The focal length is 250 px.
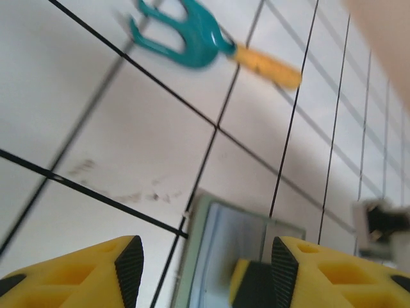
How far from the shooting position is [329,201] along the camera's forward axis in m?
0.34

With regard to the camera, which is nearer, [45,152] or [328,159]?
[45,152]

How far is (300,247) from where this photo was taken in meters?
0.08

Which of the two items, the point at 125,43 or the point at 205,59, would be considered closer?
the point at 125,43

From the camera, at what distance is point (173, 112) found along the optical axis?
0.685 ft

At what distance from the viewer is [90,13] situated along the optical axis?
0.18 meters

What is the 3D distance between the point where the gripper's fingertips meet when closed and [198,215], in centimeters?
11.7

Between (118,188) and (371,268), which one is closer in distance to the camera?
(371,268)

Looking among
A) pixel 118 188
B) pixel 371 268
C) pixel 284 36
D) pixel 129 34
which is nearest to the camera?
pixel 371 268

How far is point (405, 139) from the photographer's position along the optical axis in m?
0.61

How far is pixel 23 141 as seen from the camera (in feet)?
0.47

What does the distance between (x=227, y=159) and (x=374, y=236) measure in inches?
5.00

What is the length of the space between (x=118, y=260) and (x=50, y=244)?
0.10 m

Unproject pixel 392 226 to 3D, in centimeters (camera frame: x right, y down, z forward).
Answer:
(12.6, 4.7, 16.7)

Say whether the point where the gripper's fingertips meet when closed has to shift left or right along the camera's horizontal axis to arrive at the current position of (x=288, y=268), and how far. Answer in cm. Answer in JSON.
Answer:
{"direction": "right", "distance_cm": 2.5}

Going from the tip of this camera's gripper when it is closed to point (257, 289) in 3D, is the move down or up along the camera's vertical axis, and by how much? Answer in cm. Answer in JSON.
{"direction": "down", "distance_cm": 5.6}

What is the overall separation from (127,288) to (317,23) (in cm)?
45.7

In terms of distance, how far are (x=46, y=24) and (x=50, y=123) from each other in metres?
0.06

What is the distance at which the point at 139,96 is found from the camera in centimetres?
19.2

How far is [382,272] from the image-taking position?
6.5 centimetres

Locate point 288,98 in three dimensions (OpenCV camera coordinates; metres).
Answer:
(0.107, -0.072, 0.317)

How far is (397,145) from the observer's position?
0.56 m

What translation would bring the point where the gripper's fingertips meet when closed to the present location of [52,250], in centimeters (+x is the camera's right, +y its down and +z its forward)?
(-8.9, 2.1, 5.1)

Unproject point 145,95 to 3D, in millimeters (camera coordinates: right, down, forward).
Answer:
(-45, -46, 195)

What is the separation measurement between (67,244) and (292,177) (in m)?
0.24

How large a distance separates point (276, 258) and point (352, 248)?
352 mm

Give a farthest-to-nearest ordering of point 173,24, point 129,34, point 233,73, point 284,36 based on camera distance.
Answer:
point 284,36 > point 233,73 > point 173,24 > point 129,34
